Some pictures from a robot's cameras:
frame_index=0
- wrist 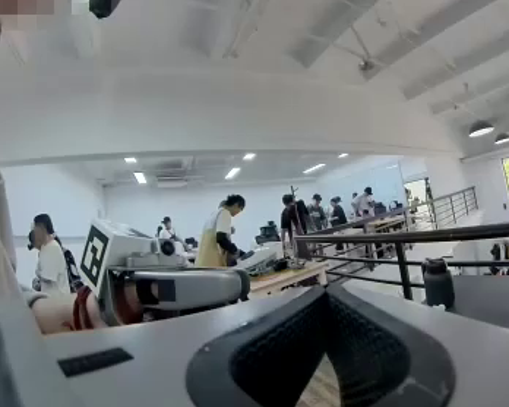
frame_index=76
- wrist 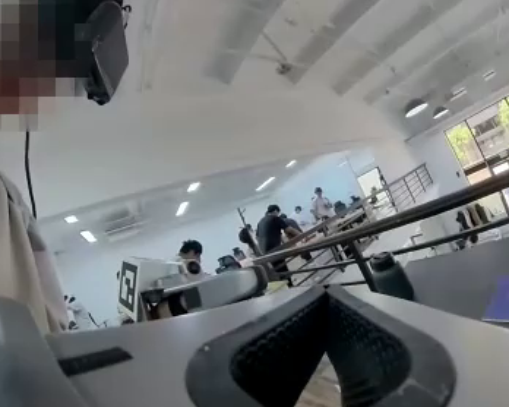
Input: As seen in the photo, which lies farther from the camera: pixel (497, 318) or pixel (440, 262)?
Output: pixel (440, 262)
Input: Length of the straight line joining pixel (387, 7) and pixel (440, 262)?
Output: approximately 4.0 m
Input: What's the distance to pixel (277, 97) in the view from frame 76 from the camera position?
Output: approximately 3.8 m
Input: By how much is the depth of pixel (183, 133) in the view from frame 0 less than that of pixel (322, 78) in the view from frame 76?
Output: 1.7 m
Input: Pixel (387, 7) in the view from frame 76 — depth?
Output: approximately 2.3 m
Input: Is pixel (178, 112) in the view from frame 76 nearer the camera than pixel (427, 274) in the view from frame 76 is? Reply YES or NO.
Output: NO
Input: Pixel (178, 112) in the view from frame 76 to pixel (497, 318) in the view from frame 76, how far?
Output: approximately 3.4 m
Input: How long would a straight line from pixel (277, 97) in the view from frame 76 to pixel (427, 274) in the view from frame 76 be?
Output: approximately 3.8 m
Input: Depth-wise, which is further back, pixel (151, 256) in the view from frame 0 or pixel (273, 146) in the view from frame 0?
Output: pixel (273, 146) in the view from frame 0
